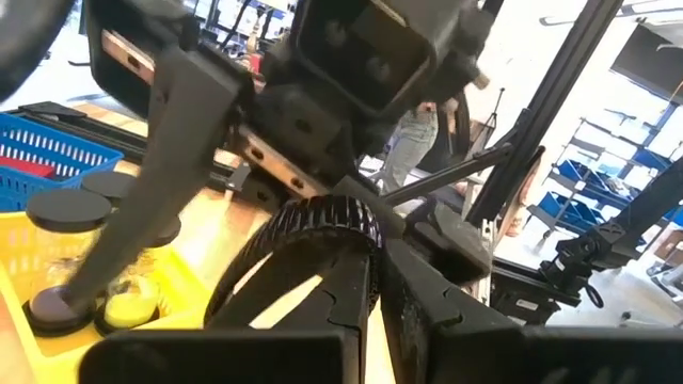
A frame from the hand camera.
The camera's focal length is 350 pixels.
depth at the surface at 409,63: 11.4 centimetres
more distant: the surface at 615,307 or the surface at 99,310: the surface at 615,307
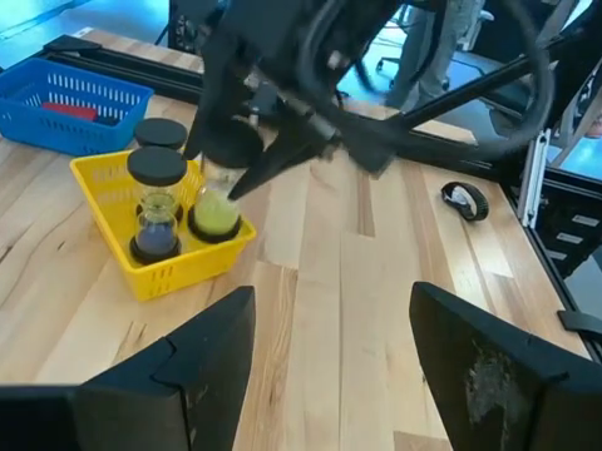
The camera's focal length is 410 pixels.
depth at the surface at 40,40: 250.5 centimetres
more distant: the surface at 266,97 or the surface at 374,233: the surface at 266,97
